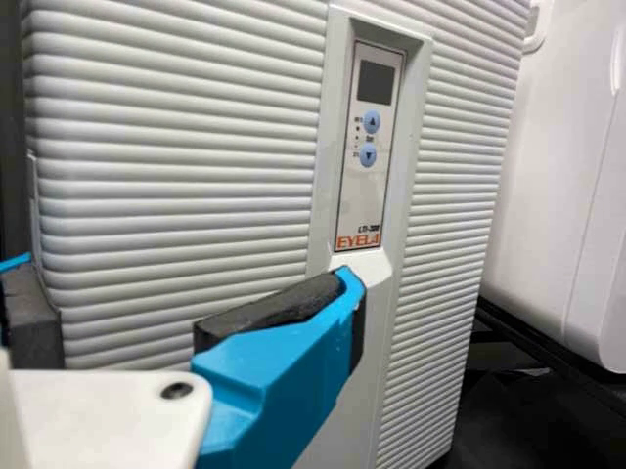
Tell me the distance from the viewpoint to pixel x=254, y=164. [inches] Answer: Roughly 7.8 inches.
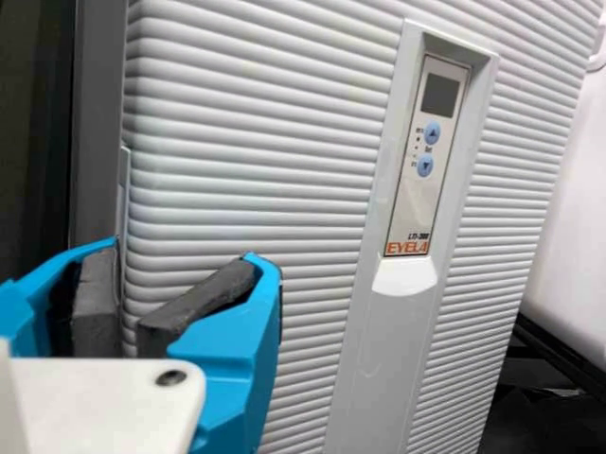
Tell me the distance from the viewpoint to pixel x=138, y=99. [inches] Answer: Roughly 6.3 inches.
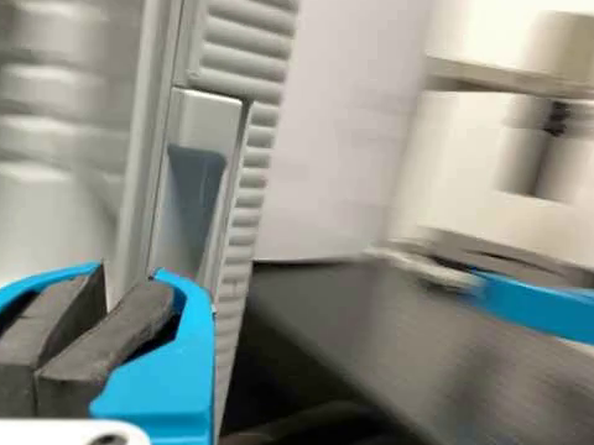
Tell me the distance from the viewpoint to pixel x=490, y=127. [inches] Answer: Roughly 44.0 inches.
